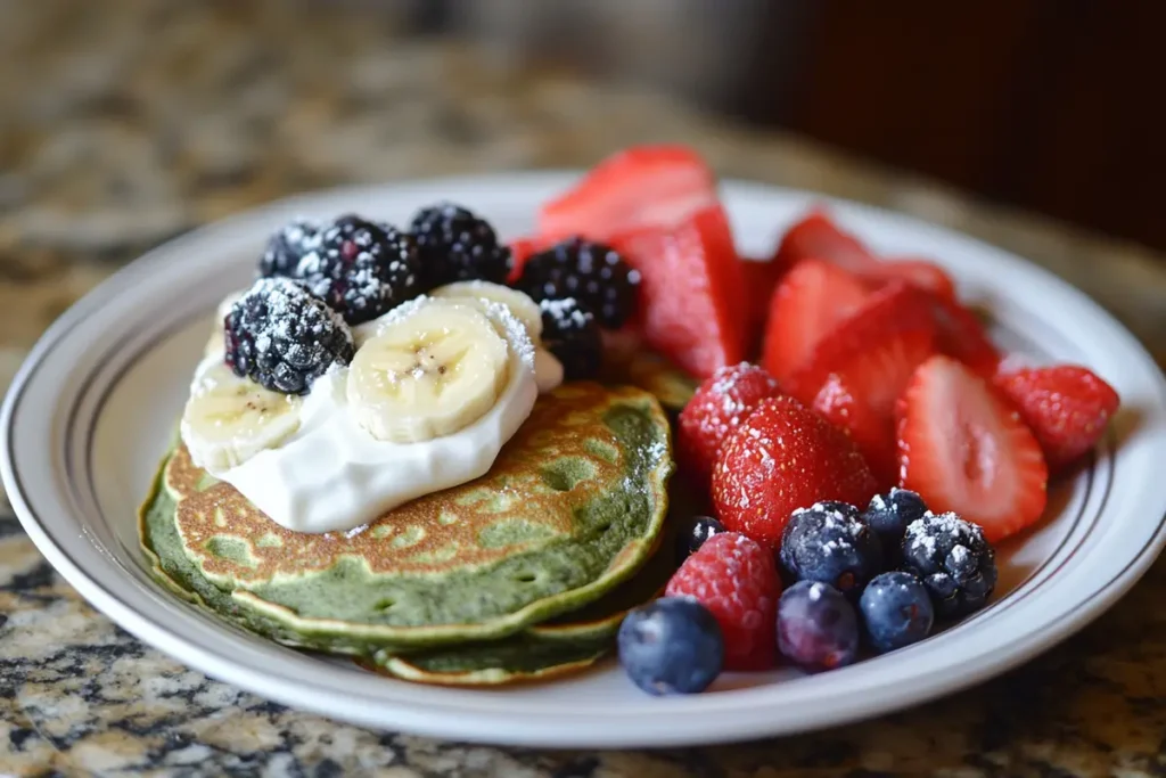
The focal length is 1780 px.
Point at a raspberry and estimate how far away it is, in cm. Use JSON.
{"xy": [735, 596], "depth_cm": 30.1}
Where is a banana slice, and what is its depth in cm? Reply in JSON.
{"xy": [428, 373], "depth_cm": 32.2}
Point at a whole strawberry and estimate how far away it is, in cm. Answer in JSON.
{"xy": [785, 469], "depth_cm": 32.5}
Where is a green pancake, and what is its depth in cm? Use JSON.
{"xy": [435, 542], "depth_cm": 31.2}
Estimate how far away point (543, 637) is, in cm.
29.9
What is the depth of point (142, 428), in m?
0.37
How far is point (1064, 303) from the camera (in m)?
0.41
